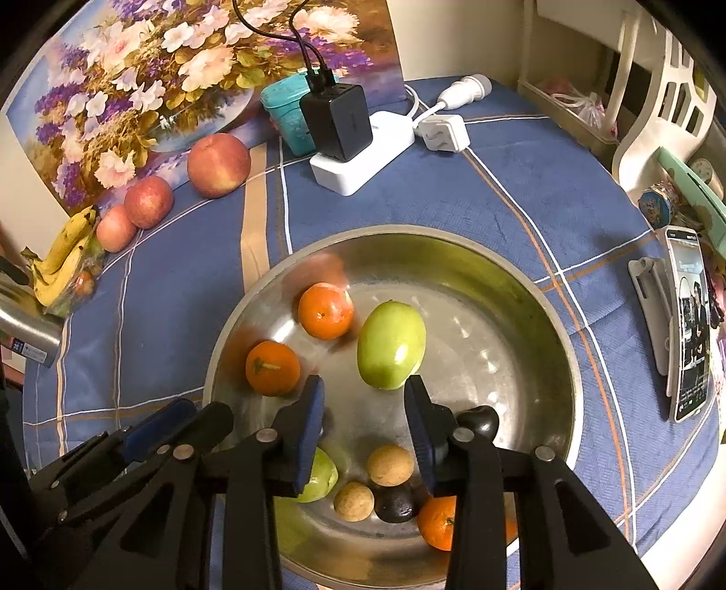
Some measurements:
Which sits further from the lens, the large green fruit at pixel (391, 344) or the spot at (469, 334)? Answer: The spot at (469, 334) is more distant.
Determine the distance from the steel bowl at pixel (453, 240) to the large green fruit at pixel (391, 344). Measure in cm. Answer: About 8.1 centimeters, straight-line.
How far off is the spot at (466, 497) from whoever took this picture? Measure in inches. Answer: That's 2.1 inches.
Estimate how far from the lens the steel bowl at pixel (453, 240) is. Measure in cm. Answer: That's 17.1 centimeters.
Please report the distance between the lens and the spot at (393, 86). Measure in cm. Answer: I'd estimate 28.8 centimeters.
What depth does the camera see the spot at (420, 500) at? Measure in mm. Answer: 135 millimeters, roughly.
